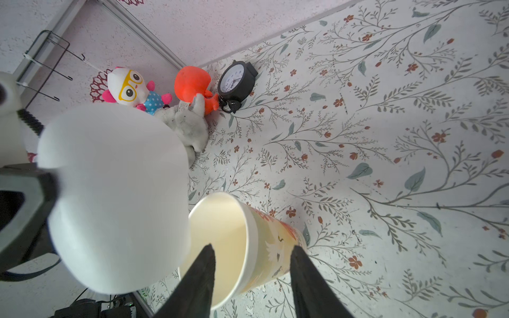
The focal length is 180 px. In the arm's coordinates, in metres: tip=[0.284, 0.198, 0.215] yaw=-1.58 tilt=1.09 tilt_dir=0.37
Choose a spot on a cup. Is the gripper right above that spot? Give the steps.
Cup: pixel (253, 241)
Spot straight below the gripper: (340, 261)
Gap right in the image ≈ -0.029 m
Gap up in the image ≈ 0.012 m
Image right, in the arm's axes = (cos(yaw), sin(yaw)) = (cos(-1.58), sin(-1.58)) = (-0.009, -1.000)
Image up, in the arm's axes = (-sin(yaw), cos(yaw)) = (1.000, -0.009)
Move = gap right * image right + gap up * image up = -0.029 * (-0.009, -1.000) + 0.012 * (1.000, -0.009) = (0.012, 0.029) m
New position = tip + move = (0.284, 0.198) + (0.012, 0.029) = (0.296, 0.227) m
Length of the move = sqrt(0.012^2 + 0.029^2) = 0.031 m
Lined up (within 0.02 m)? 0.031 >= 0.02, so no
